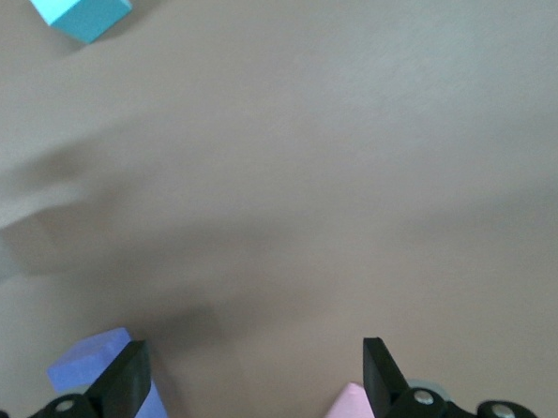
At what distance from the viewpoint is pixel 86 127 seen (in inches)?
14.86

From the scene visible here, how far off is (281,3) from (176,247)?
269 mm

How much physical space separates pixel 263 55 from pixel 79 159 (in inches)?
8.72

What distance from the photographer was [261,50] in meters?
0.355

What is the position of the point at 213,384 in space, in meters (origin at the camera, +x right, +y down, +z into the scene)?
(-0.076, 0.205, 0.420)

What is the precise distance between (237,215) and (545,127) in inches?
12.49

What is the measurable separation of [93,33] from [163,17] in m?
0.069

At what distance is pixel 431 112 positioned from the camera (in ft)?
1.161

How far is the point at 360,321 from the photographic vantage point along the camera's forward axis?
1.299 ft

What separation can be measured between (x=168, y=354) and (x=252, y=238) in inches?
6.72

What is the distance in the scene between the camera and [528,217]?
365 millimetres

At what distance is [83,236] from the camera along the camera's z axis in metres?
0.397

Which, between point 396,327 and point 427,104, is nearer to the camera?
point 427,104

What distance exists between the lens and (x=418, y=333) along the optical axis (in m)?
0.393

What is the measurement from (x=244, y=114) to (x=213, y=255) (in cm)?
15.2

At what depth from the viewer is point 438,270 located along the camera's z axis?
0.381 meters

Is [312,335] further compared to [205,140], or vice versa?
[312,335]

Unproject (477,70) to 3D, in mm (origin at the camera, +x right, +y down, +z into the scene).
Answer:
(191, -133, 344)

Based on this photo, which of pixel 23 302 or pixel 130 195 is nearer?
pixel 130 195

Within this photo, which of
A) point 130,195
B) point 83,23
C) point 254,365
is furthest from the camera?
point 254,365

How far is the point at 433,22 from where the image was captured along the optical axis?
34.0 cm

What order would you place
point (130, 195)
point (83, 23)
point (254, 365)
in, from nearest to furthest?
point (83, 23) < point (130, 195) < point (254, 365)

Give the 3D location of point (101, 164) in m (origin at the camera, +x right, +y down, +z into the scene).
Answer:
(-0.187, -0.047, 0.383)
